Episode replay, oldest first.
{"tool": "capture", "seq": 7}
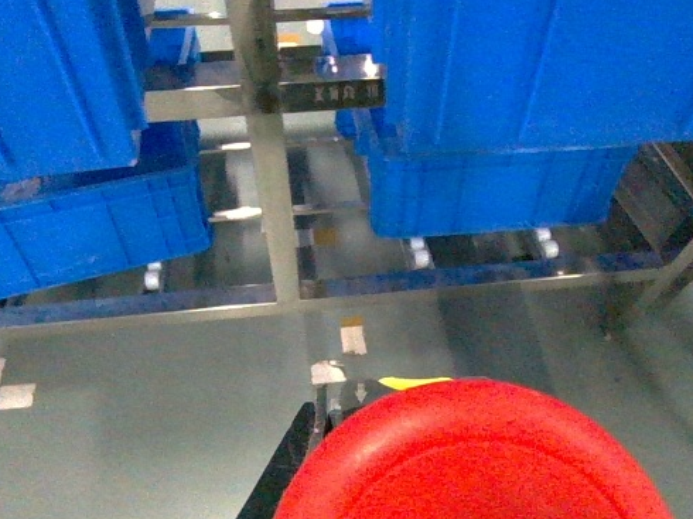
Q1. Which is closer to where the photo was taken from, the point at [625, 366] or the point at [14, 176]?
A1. point at [14, 176]

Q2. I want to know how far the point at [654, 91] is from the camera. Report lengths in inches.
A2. 17.0

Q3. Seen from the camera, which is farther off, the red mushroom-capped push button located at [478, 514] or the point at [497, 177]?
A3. point at [497, 177]

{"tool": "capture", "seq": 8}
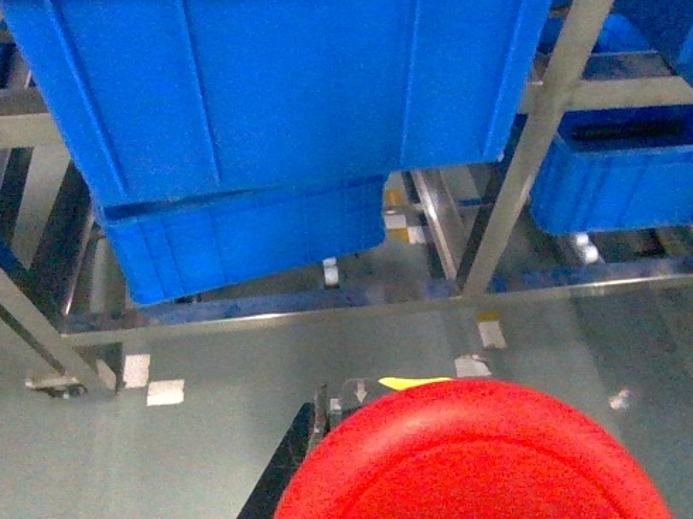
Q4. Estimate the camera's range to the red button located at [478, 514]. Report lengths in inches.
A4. 2.3

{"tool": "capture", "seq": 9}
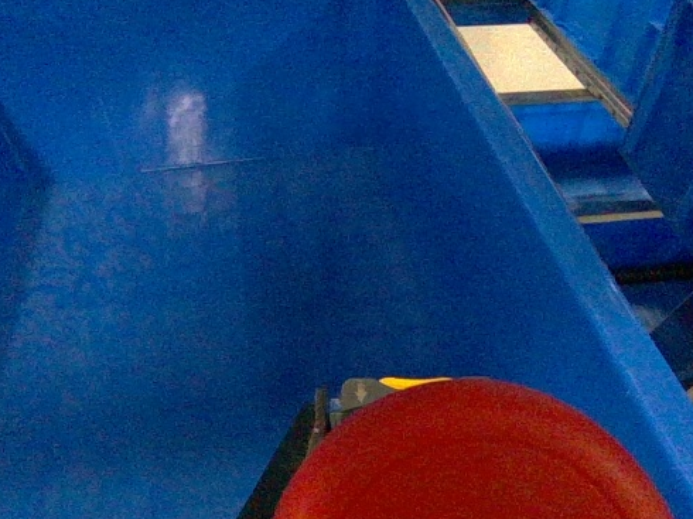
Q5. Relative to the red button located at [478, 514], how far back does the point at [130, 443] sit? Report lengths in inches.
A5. 11.3

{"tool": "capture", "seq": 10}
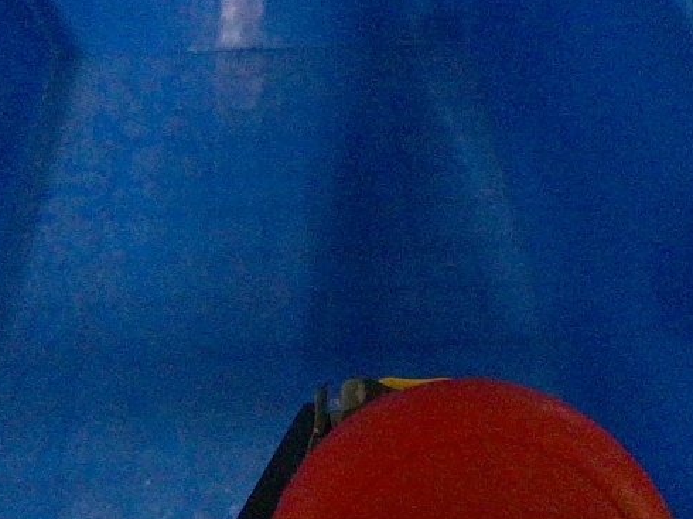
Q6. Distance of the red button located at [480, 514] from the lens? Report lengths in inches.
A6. 2.3

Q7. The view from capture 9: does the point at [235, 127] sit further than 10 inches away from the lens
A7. yes

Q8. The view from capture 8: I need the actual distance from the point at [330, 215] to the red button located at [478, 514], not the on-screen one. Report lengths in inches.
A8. 32.7

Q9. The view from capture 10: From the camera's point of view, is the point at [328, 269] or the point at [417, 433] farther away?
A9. point at [328, 269]

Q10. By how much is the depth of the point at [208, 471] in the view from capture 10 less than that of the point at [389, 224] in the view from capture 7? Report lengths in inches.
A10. 26.4

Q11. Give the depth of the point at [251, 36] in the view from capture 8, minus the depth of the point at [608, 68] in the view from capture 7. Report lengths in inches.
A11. -2.8

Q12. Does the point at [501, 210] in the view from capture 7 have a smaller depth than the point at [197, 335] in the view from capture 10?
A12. no

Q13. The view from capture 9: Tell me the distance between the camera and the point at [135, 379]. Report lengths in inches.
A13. 15.0

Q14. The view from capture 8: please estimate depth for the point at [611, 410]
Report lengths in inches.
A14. 41.9

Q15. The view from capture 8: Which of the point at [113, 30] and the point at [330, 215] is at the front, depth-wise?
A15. point at [113, 30]

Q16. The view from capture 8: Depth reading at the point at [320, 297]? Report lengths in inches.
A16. 35.4

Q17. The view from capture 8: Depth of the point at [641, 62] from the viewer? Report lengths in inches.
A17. 22.8

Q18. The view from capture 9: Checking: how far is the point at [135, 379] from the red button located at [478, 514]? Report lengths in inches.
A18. 14.2

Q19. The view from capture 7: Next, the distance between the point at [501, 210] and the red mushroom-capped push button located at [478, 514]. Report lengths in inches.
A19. 36.5

